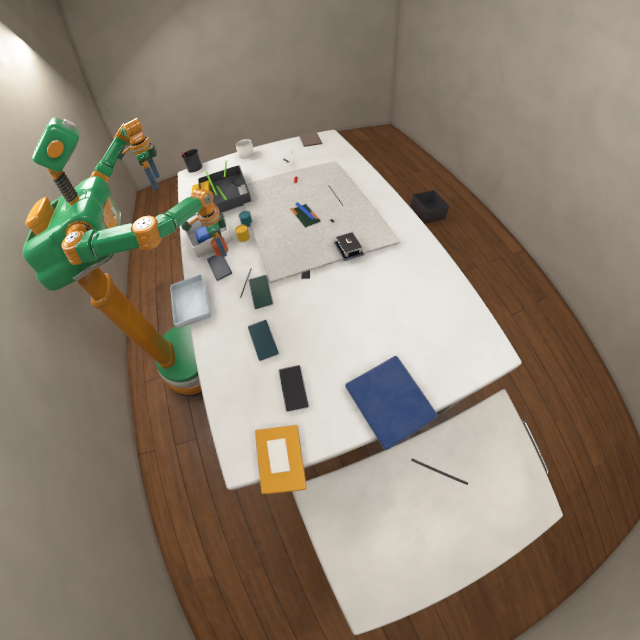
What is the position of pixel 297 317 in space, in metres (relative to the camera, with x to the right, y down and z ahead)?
(-0.071, -0.008, 0.974)

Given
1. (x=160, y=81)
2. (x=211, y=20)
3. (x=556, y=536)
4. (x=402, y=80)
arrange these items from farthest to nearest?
(x=402, y=80) > (x=160, y=81) > (x=211, y=20) > (x=556, y=536)

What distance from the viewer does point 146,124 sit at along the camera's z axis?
2.23m

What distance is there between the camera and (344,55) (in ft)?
7.57

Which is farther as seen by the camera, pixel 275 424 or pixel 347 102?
pixel 347 102

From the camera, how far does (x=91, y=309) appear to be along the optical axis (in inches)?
58.19

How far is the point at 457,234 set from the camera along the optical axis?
2173 mm

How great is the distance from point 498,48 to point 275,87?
2084 mm

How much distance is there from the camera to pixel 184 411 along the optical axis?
1584 mm

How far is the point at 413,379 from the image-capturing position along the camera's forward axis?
0.84m

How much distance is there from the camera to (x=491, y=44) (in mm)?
1374

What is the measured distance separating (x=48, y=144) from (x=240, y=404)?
2.971 ft

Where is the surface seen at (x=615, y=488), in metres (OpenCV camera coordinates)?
(1.916, 1.093, 1.108)

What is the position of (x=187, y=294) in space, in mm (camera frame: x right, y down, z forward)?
(-480, -92, 1042)

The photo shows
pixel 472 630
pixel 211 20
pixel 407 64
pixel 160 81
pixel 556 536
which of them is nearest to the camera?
pixel 472 630

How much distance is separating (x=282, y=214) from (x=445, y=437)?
1.06 m

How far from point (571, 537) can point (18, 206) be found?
3.42m

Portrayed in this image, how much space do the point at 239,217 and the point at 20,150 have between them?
1344mm

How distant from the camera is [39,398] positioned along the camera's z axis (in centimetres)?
84.7

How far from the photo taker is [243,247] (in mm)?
1144

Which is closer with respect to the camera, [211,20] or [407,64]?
[211,20]

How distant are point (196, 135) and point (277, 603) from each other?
12.314ft
